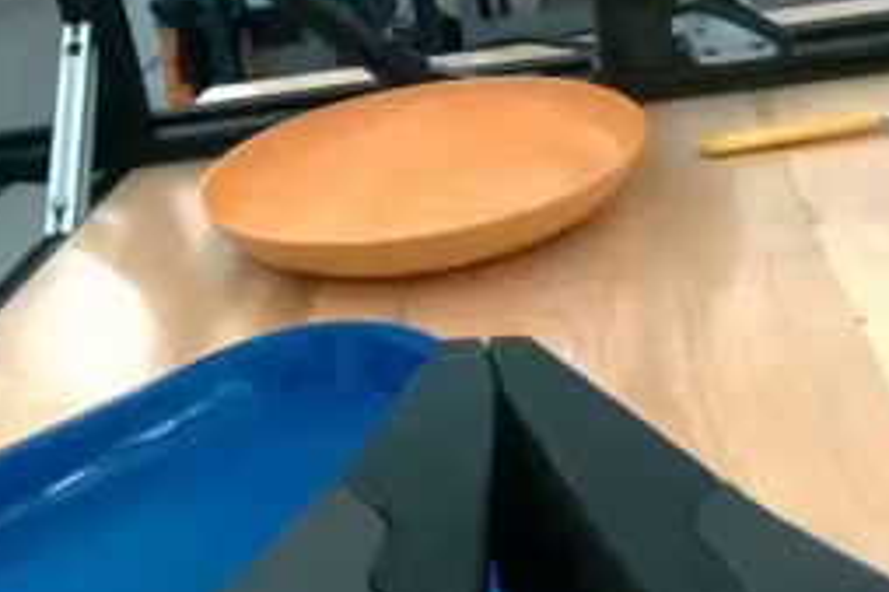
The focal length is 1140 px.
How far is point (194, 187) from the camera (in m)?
0.701
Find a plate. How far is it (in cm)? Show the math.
Pixel: (421, 180)
Opposite edges: (211, 217), (645, 138)
Span in the image = √((645 - 211)² + (217 - 138)²) = 441 px
Physical span ≈ 23.1 cm
Distance from the camera = focal length × physical span / span in the image = 1140 × 23.1 / 441 = 59.7 cm
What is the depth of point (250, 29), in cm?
259.0
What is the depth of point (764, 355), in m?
0.419
